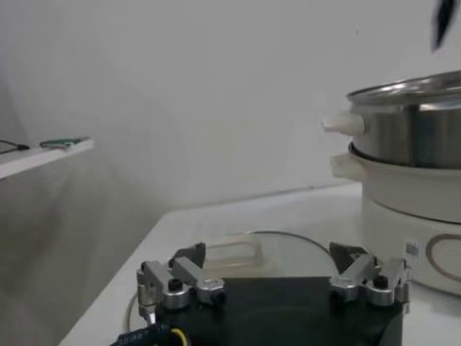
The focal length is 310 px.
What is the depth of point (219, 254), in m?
0.427
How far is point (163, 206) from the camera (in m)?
0.764
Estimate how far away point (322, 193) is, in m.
0.697
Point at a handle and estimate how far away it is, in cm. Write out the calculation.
Location: (346, 124)
Edges: (323, 118), (364, 126)
Span in pixels = sqrt((364 - 323)**2 + (126 - 118)**2) = 42 px
Real span ~ 5.1 cm
Depth = focal length * real span / span in pixels = 310 * 5.1 / 42 = 37.6 cm
